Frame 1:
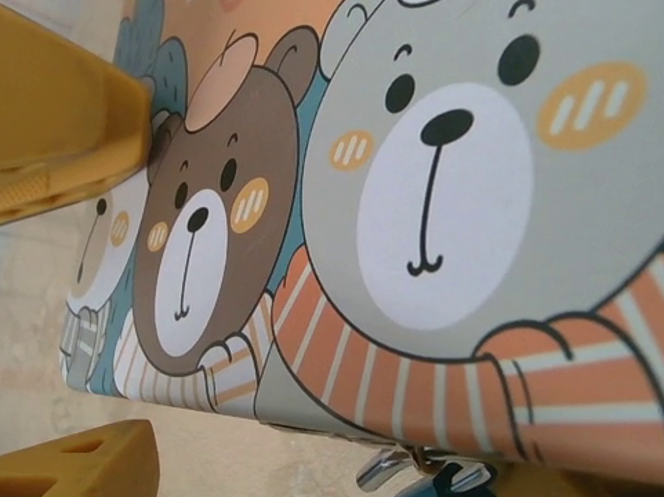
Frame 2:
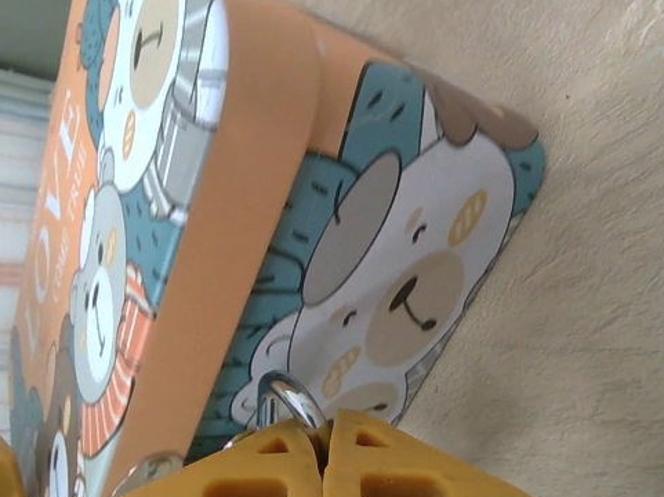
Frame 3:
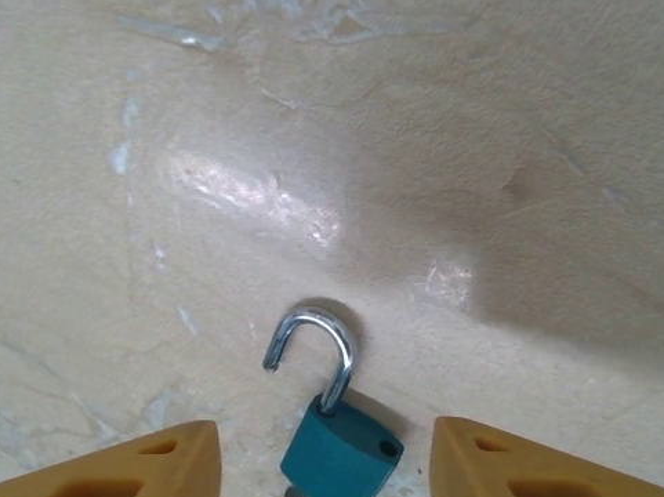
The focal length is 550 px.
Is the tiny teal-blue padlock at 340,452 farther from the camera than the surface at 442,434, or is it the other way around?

the tiny teal-blue padlock at 340,452

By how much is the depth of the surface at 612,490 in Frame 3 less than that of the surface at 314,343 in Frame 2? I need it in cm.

3.1 cm

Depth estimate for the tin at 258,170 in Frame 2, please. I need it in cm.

~6.8 cm

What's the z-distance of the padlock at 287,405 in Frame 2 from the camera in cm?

~9.3 cm

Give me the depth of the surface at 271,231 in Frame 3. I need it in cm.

~12.1 cm

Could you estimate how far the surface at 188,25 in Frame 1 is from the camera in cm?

~10.9 cm

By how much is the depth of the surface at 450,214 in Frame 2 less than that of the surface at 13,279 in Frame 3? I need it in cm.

5.9 cm

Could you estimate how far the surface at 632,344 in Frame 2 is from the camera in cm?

~9.4 cm

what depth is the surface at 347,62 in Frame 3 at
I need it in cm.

~10.1 cm

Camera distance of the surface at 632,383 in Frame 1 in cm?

~3.4 cm

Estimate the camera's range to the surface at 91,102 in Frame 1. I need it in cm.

~8.5 cm

